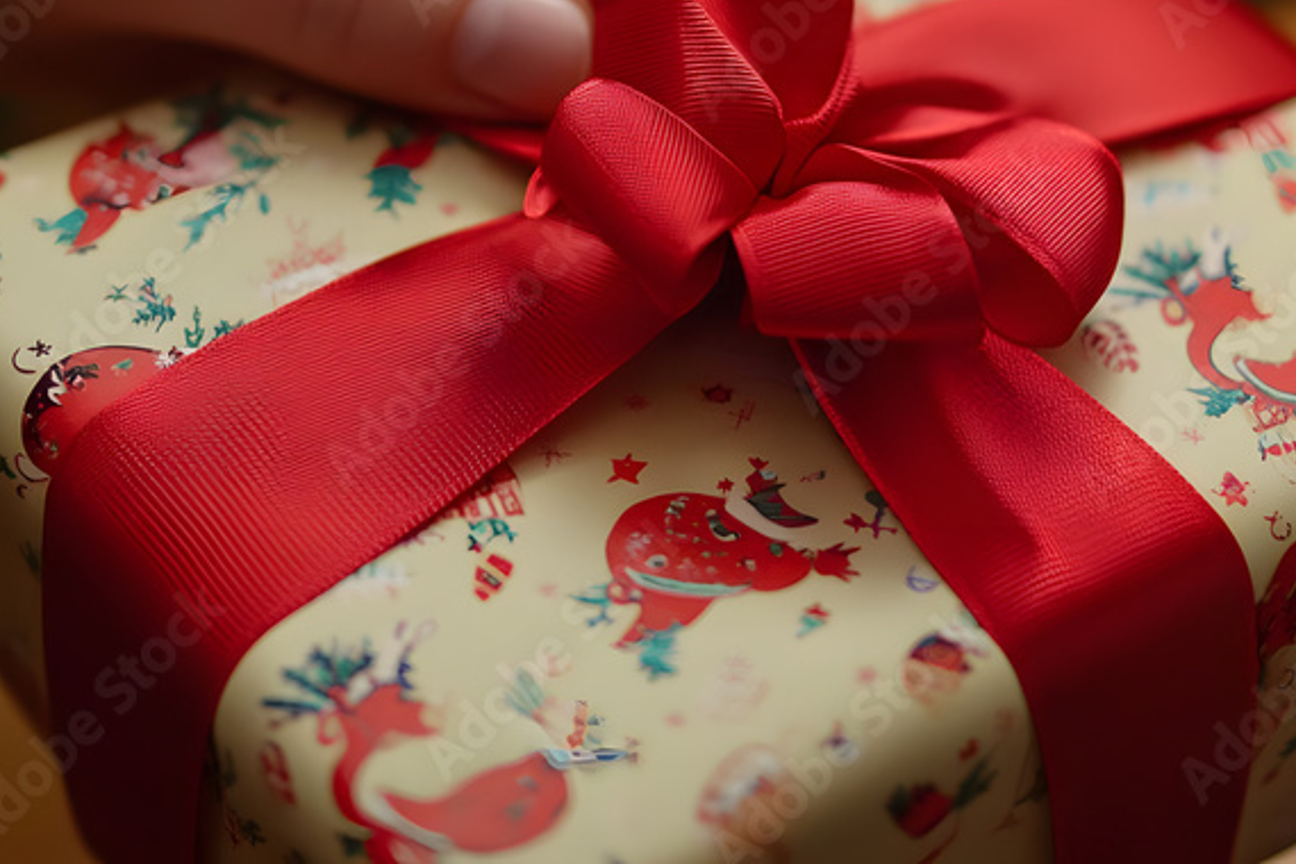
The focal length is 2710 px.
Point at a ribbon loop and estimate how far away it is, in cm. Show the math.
Pixel: (860, 264)
Edge pixels: (733, 244), (974, 278)
Apparent size = sqrt((974 - 733)**2 + (278 - 244)**2) = 243 px
Physical size ~ 3.2 cm
Depth = focal length * physical size / apparent size = 2710 * 3.2 / 243 = 35.7 cm
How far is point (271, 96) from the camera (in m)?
0.407
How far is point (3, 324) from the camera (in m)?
0.373
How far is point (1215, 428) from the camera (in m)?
0.370
